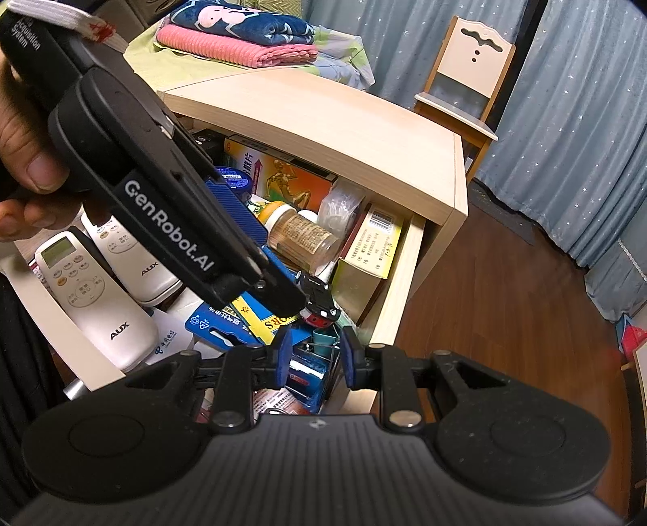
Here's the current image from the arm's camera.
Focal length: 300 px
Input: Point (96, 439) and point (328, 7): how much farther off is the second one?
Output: 122.3 cm.
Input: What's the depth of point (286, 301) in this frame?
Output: 11.6 cm.
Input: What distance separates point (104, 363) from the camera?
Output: 9.1 cm.
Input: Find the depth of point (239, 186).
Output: 31.3 cm.
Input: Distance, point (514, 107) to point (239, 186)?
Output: 167.2 cm.
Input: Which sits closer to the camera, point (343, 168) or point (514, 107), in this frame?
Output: Point (343, 168).
